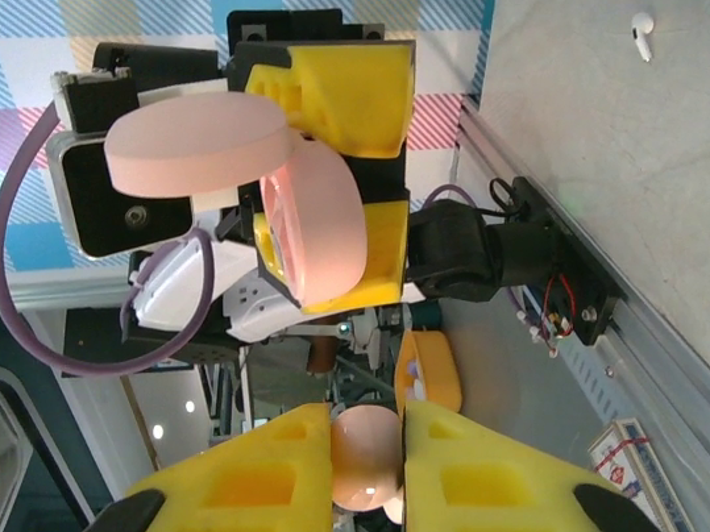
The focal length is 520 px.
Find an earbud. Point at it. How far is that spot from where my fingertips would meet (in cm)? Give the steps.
Where the fingertips would meet: at (367, 432), depth ~ 9.3 cm
Earbud: at (642, 24), depth ~ 35.9 cm
Forward = object depth - fingertip depth = 35.9 - 9.3 = 26.6 cm
Right of the fingertips ~ 19.7 cm
Down from the fingertips ~ -18.5 cm
Straight-line distance = sqrt(forward**2 + right**2 + down**2) = sqrt(26.6**2 + 19.7**2 + (-18.5)**2) = 37.9 cm
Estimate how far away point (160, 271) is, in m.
0.43
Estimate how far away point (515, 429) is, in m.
0.64
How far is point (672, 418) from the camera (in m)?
0.36
